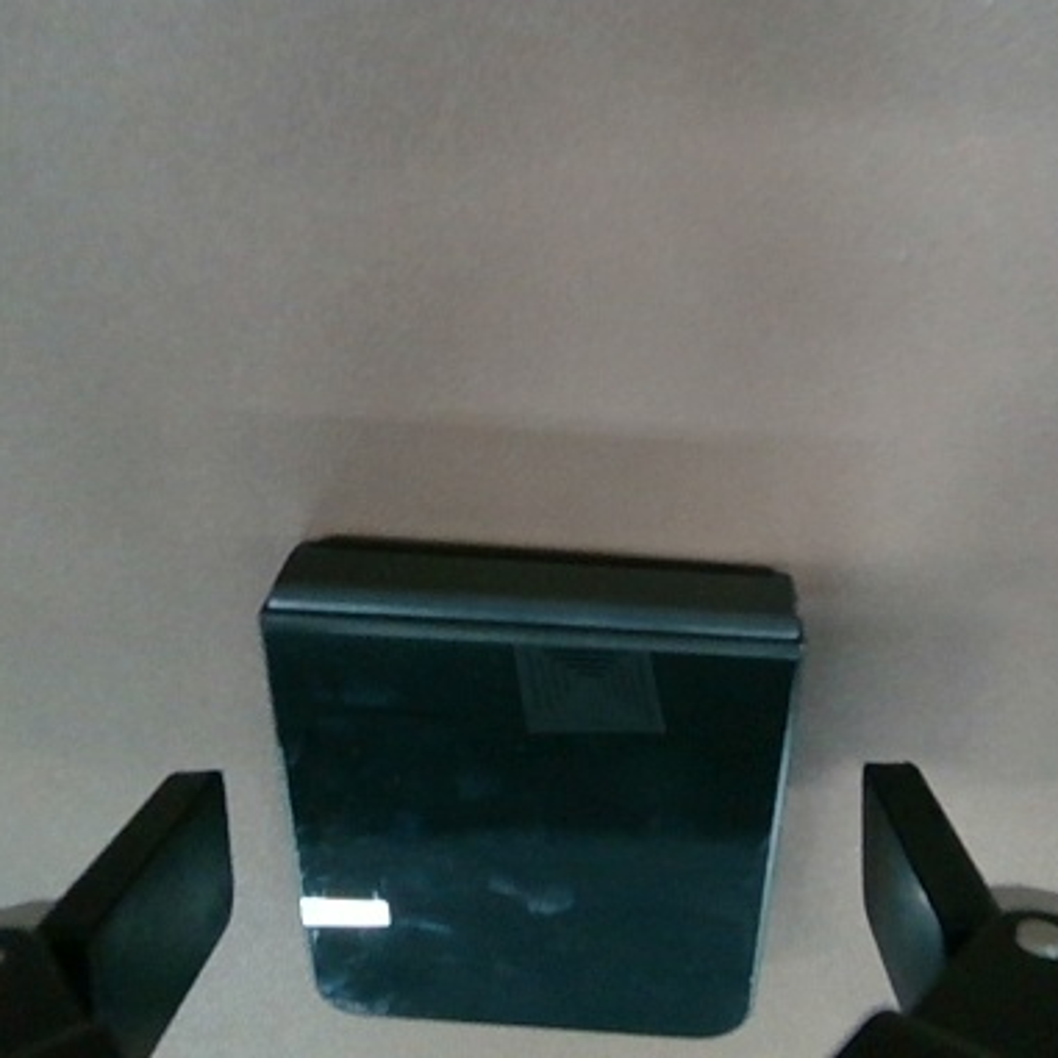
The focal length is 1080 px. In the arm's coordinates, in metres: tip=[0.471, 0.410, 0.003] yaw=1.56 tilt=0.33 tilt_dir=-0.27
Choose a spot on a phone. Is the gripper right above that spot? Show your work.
Phone: at (534, 823)
Spot straight below the gripper: (546, 787)
Error right in the image ≈ 0.000 m
Error up in the image ≈ 0.005 m (measured parallel to the ground, though from here the point appears below the landing spot)
Image right, in the arm's axes = (cos(yaw), sin(yaw)) = (cos(1.56), sin(1.56)) = (0.011, 1.000)
Image up, in the arm's axes = (-sin(yaw), cos(yaw)) = (-1.000, 0.011)
Move = error right × image right + error up × image up = 0.000 × (0.011, 1.000) + 0.005 × (-1.000, 0.011) = (-0.005, 0.000) m
Target = tip + move = (0.471, 0.410) + (-0.005, 0.000) = (0.466, 0.410) m
Distance to move = √((-0.005)² + 0.000²) = 0.005 m
Lined up (within 0.02 m)? 0.005 < 0.02, so yes
